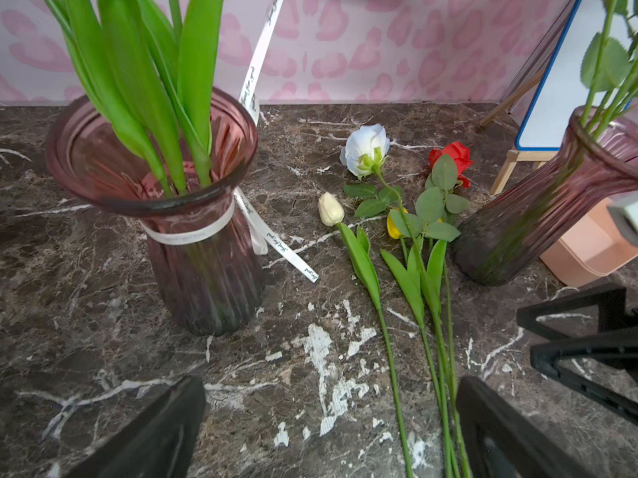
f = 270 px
Estimate the distance between the camera and the spot at pixel <64, 231>. (Unit: metres) Return JSON. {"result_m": 0.335}
What distance is there between the spot at pixel <498, 37> and the spot at pixel <426, 27>? (Unit: metres) Return JSON. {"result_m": 0.201}
The spot at pixel <396, 332> is how far from the camera? (Unit: metres) Return JSON. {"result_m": 0.335}
If I'm looking through this camera, how far away is the spot at pixel <152, 112>? (Unit: metres) Return JSON. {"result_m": 0.150}
How far would I have to move to get from the spot at pixel <396, 332> to the spot at pixel <489, 444> in a straight line? (Unit: metres) Return JSON. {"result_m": 0.265}
Are the camera and the spot at pixel <352, 17> more than 0.9 m apart? Return JSON. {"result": false}
1.1 m: is the spot at pixel <498, 37> farther than that from the camera? Return JSON. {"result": false}
Say the depth of the spot at pixel <489, 444>. (Unit: metres) Return JSON. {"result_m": 0.079}
